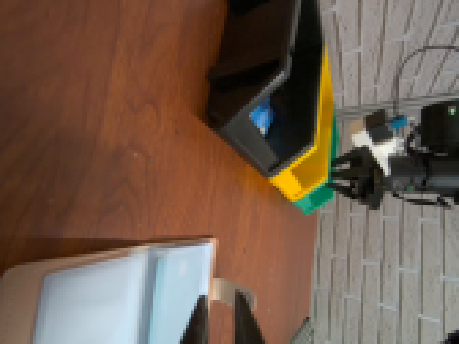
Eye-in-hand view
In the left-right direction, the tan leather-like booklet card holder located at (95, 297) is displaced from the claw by 8 centimeters to the left.
